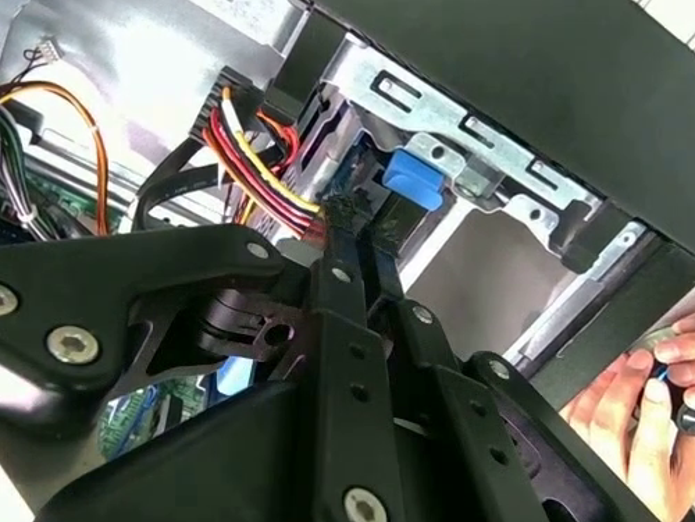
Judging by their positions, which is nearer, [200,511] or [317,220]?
[200,511]

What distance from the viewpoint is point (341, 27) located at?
12.2 cm

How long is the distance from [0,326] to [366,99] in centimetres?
9.4

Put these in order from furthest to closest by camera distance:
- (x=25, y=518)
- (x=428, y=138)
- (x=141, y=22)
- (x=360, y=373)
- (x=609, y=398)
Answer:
(x=609, y=398) → (x=141, y=22) → (x=428, y=138) → (x=360, y=373) → (x=25, y=518)

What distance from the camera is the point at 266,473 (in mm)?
70

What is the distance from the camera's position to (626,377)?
15.31 inches

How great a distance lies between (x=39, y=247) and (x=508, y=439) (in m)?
0.078

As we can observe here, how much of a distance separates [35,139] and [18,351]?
0.876 ft

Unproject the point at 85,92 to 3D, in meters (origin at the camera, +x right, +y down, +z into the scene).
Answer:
(-0.136, -0.087, 0.279)

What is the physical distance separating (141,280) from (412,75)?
7.9 centimetres

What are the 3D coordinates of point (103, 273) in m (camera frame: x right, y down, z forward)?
(-0.037, 0.002, 0.081)

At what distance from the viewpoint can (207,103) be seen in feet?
0.538

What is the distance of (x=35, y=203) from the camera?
0.227m

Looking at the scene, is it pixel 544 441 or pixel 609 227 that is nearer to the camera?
pixel 544 441

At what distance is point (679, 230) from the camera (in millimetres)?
153

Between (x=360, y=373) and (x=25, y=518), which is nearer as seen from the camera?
(x=25, y=518)

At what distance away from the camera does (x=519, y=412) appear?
0.108 meters

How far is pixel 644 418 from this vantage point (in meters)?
0.372

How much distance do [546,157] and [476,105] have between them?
25 mm

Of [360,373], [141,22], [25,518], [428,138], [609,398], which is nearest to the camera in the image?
[25,518]

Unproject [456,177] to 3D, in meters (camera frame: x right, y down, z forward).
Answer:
(0.030, -0.023, 0.156)

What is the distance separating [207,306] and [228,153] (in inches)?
2.47

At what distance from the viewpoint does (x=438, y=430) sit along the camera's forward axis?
0.091 meters
